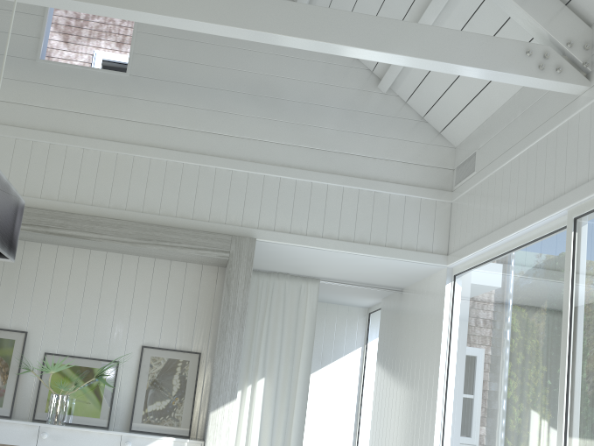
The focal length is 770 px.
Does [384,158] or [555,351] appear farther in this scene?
[384,158]

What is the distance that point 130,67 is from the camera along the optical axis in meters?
6.52

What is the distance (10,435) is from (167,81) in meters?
3.11

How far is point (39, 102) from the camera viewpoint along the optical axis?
634 centimetres

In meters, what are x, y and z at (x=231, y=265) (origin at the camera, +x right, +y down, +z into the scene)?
(-0.53, 0.35, 6.20)

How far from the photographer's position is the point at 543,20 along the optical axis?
14.9ft

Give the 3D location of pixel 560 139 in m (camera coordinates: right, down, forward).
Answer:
(1.61, -0.50, 4.78)

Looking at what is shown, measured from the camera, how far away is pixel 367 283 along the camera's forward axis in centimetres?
778

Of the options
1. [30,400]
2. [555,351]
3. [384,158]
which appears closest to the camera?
[555,351]

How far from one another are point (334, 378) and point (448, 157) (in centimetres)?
363

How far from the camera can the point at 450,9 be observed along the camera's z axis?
5.42 m

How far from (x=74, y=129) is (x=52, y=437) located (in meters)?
2.47

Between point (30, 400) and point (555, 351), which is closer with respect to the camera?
point (555, 351)

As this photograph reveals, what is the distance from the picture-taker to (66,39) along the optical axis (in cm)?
1010

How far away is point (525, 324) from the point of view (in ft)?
16.5

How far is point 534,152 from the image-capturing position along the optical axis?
16.9 feet

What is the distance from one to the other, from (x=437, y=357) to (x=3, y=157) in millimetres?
3923

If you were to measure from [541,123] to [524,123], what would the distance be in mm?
292

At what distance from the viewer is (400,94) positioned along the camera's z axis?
22.2 ft

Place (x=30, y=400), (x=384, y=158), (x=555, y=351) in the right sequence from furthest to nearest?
(x=384, y=158) → (x=30, y=400) → (x=555, y=351)

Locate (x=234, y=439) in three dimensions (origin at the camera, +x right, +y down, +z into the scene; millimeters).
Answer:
(-596, 2074, 7292)

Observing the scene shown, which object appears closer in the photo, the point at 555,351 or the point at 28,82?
the point at 555,351

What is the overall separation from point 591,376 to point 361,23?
2.27m
